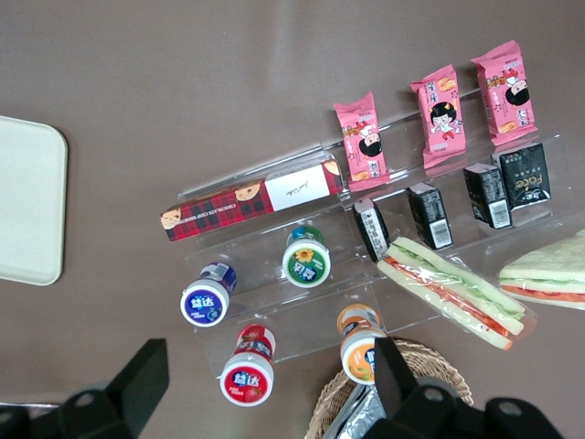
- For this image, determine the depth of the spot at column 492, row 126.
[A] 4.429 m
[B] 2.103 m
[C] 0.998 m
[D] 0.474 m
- [D] 0.474 m
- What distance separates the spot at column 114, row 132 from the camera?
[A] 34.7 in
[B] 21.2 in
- [B] 21.2 in
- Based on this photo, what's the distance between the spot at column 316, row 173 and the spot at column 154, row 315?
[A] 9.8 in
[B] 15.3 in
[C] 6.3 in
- [B] 15.3 in
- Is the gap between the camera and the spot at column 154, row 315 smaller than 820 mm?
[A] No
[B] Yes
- [B] Yes
